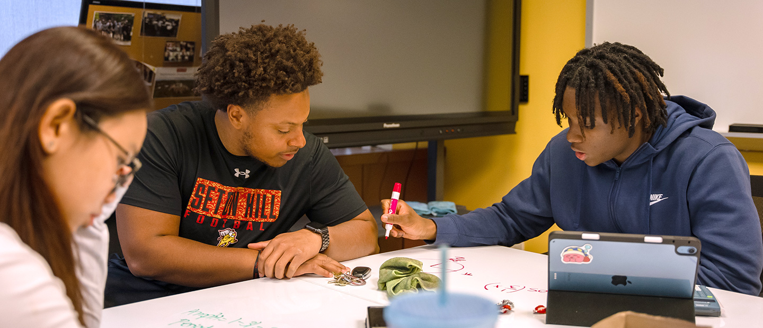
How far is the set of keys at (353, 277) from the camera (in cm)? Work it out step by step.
Opposite edges: (328, 282), (371, 269)
Physical span ≈ 9.9 cm
Span in the image = √((371 - 328)² + (282 - 269)²) = 45 px
Focal length ≈ 560 px
Depth = focal length · physical span / span in the image = 560 · 9.9 / 45 = 123.2 cm
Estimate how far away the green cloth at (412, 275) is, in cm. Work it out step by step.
Opposite edges: (378, 288), (438, 277)
Physical span ≈ 12.7 cm
Span in the image = √((438 - 378)² + (288 - 277)²) = 61 px
Depth = focal length · physical span / span in the image = 560 · 12.7 / 61 = 116.6 cm
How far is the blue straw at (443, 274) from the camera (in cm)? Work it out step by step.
Opposite edges: (444, 243), (443, 305)
Physical span ≈ 5.9 cm
Span in the image = √((444 - 443)² + (305 - 243)²) = 62 px
Depth = focal length · physical span / span in the image = 560 · 5.9 / 62 = 53.3 cm
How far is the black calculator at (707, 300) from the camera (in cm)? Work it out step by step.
Opposite edges: (704, 285), (704, 315)
Physical span ≈ 5.4 cm
Span in the image = 315 - 285 = 30 px
Depth = focal length · physical span / span in the image = 560 · 5.4 / 30 = 100.8 cm
